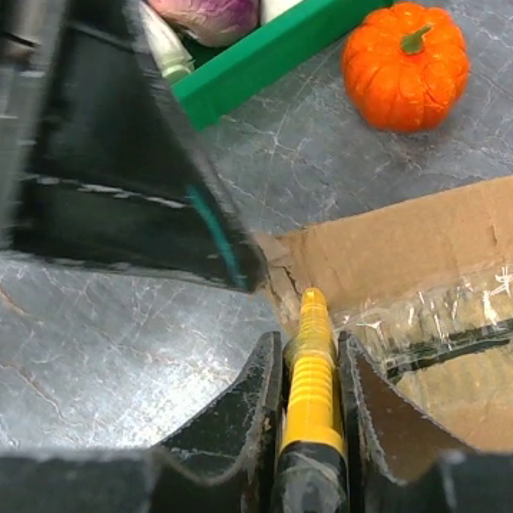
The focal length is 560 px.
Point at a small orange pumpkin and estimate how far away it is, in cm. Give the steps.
Position in the image: (403, 58)
Opposite edges: (393, 6), (418, 130)
Span in pixels = √((418 − 393)² + (130 − 6)²) = 126 px
Physical span ≈ 7.6 cm
Depth = focal length × physical span / span in pixels = 560 × 7.6 / 126 = 33.8 cm
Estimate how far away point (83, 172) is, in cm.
15.3
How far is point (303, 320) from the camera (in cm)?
15.2
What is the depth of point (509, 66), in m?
0.385
